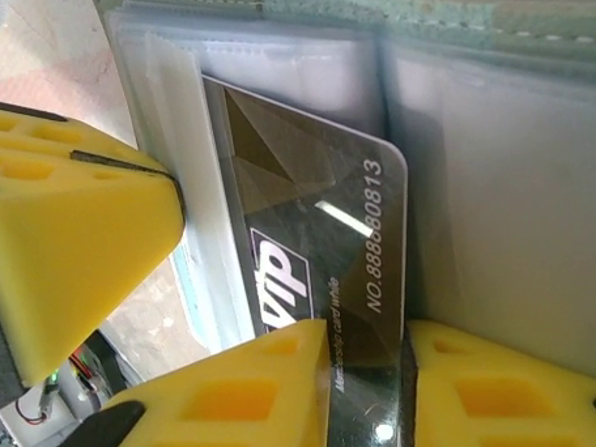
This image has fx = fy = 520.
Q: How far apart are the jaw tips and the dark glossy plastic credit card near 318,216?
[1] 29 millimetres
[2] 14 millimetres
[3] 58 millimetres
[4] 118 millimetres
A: 1
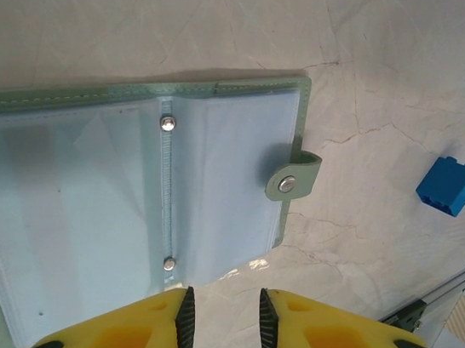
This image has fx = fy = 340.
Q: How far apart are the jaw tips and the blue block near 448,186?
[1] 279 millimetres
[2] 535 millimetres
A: 1
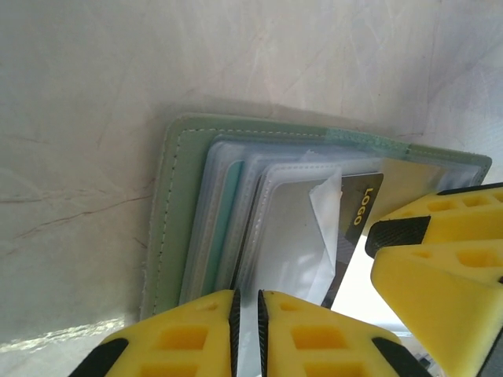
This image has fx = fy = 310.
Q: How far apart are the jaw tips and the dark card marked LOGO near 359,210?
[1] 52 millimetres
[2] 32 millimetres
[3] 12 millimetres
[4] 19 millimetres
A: 1
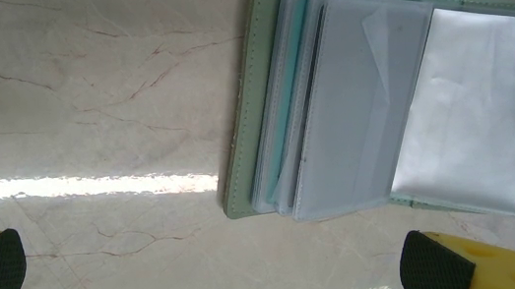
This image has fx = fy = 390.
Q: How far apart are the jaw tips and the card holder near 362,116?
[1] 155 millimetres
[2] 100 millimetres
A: 2
